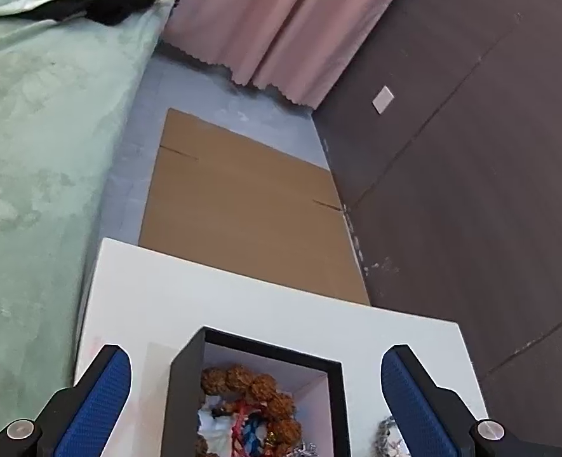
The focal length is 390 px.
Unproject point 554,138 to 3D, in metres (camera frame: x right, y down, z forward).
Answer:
(0.638, -0.214, 0.732)

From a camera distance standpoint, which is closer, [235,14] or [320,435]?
[320,435]

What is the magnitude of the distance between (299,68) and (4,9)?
1336 mm

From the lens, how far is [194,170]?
1126 millimetres

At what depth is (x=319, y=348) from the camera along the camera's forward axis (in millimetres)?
335

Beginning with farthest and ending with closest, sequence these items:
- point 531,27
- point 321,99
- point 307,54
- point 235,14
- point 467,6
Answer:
point 321,99
point 307,54
point 235,14
point 467,6
point 531,27

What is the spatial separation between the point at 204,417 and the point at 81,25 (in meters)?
0.590

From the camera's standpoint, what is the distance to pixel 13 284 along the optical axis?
222 millimetres

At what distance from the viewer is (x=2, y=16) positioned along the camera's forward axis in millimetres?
401

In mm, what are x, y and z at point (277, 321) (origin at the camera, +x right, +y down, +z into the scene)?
(-2, 80, 330)

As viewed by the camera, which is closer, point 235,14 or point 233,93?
point 235,14

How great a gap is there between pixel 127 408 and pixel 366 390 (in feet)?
0.699

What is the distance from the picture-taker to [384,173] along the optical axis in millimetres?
1261

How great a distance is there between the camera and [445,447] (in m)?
0.070

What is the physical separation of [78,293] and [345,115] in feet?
4.830

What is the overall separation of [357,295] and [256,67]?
1029 millimetres

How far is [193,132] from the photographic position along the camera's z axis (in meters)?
1.253

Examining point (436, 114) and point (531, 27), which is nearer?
point (531, 27)

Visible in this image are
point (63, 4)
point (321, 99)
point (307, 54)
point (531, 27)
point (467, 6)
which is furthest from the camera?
point (321, 99)

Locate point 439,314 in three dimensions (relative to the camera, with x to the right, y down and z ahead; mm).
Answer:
(400, 210, 907)

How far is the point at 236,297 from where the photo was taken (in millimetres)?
323

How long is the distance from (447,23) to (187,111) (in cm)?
97.8

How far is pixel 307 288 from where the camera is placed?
3.425ft
